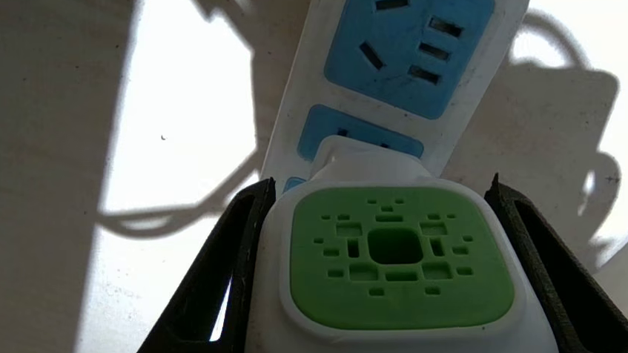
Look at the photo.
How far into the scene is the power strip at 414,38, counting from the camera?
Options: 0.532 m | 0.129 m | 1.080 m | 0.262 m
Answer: 0.129 m
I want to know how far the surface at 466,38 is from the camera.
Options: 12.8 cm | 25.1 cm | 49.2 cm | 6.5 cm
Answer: 12.8 cm
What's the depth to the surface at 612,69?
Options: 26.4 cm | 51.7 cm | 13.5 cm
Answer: 13.5 cm
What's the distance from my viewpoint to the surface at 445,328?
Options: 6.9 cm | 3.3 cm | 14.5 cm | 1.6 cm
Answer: 6.9 cm
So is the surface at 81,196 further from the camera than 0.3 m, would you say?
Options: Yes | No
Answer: No
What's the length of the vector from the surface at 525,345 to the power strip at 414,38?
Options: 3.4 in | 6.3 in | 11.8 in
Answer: 3.4 in
